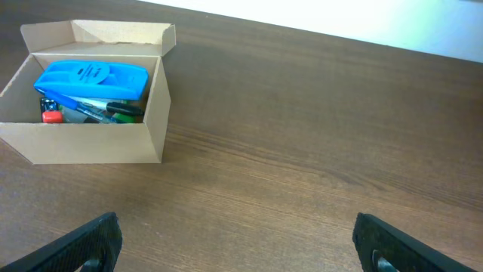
**Question:** Would turning the camera to the right make the box near (118, 41) drift toward the edge of the frame?
**Answer:** yes

**Question:** In a selfie-style mirrored version of this photo, is the box near (118, 41) on the left side?
**Answer:** no

